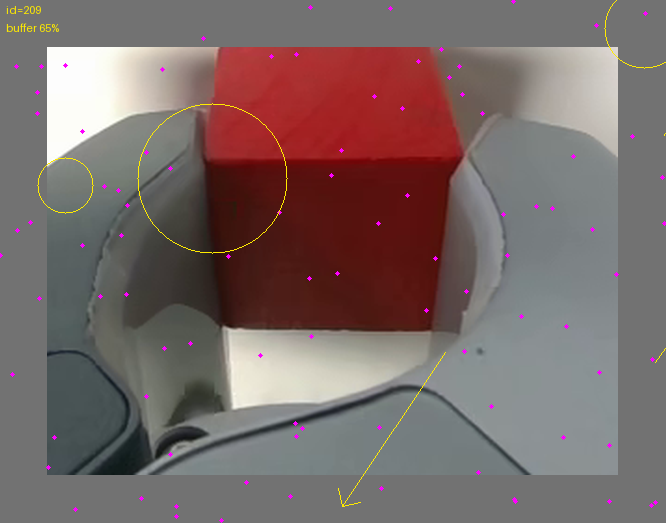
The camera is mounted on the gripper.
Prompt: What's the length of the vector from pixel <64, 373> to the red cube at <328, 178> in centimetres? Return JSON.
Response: {"result_cm": 5.2}

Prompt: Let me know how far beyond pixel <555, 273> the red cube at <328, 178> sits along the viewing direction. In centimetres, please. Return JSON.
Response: {"result_cm": 3.1}

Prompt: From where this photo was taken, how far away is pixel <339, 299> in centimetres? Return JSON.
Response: {"result_cm": 12.4}

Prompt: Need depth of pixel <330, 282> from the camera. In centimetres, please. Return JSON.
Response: {"result_cm": 12.2}

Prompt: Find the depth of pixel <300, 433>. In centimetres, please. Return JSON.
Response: {"result_cm": 6.2}

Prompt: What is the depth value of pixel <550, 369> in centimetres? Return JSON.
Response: {"result_cm": 6.8}

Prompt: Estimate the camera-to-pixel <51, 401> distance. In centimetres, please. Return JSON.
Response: {"result_cm": 6.9}

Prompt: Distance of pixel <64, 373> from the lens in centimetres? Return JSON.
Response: {"result_cm": 7.2}

